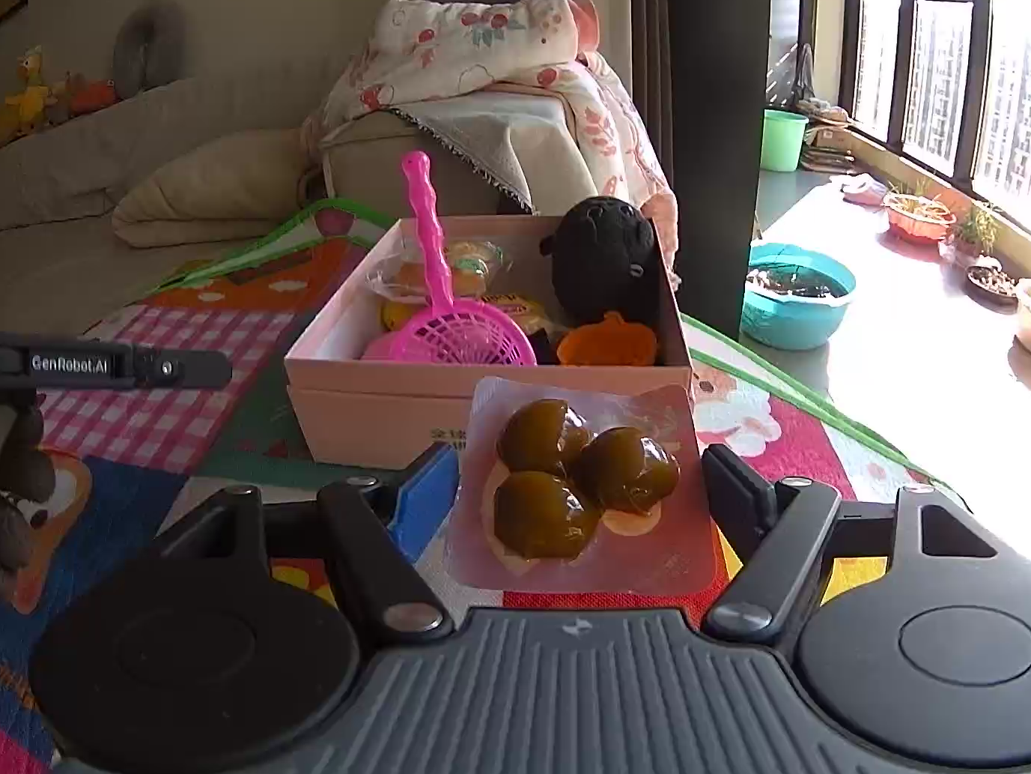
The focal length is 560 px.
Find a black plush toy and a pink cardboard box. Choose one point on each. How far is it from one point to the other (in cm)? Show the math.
Black plush toy: at (603, 250), depth ≈ 34.9 cm
Pink cardboard box: at (362, 412), depth ≈ 25.7 cm
Offset across the image ≈ 15.1 cm
Depth offset = 34.9 − 25.7 = 9.2 cm
Straight-line distance = √(offset across the image² + depth offset²) = √(15.1² + 9.2²) = 17.7 cm
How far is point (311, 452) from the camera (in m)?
0.274
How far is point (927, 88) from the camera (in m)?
2.368
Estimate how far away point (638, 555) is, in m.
0.124
